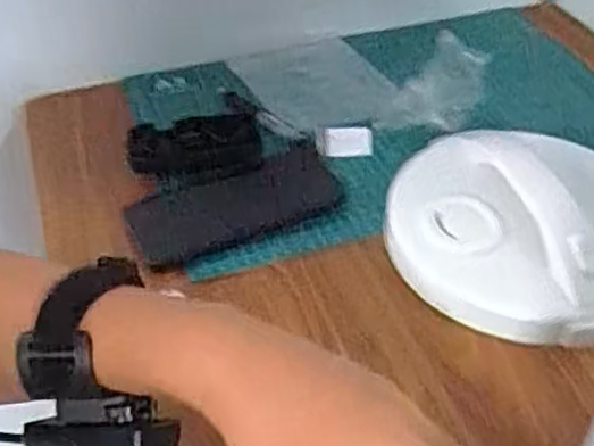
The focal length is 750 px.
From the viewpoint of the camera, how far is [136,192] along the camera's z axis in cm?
62.0

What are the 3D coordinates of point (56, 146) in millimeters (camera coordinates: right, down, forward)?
(-214, -68, 673)

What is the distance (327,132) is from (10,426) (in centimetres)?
35.8

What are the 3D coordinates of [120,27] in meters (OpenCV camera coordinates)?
(-0.190, -0.210, 0.816)

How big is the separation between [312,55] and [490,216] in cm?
36.3

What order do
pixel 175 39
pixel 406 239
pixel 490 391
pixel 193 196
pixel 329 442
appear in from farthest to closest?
pixel 175 39, pixel 193 196, pixel 406 239, pixel 490 391, pixel 329 442

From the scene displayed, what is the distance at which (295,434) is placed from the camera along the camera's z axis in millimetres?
299

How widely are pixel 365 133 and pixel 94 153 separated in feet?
0.755

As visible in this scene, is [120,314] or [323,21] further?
[323,21]

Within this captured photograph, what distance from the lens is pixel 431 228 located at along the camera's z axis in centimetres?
52.8

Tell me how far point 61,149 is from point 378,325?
1.113ft

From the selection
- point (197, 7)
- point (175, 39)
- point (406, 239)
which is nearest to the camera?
point (406, 239)

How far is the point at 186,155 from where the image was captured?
62.8 centimetres

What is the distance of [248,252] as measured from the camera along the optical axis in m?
0.558

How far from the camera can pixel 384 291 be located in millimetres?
517

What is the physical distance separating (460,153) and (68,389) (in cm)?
35.8

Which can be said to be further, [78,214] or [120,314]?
[78,214]

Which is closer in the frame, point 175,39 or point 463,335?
point 463,335

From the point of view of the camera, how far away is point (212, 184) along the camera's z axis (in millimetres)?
627

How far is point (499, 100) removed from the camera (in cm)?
68.6

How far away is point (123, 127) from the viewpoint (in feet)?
2.062

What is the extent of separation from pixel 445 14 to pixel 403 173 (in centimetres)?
35.6

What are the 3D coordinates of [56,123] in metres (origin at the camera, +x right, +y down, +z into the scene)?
(-0.215, -0.089, 0.679)
